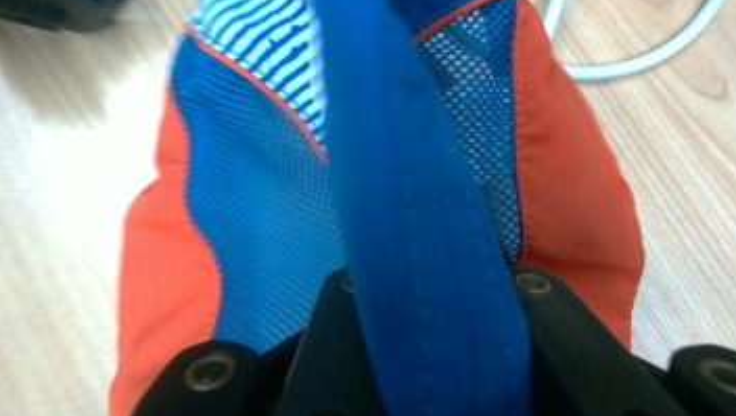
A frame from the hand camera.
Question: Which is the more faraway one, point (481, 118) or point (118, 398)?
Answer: point (118, 398)

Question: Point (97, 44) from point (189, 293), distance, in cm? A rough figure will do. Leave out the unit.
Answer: 10

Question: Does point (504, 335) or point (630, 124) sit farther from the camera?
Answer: point (630, 124)

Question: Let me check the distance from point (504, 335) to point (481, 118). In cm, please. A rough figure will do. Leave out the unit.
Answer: 6

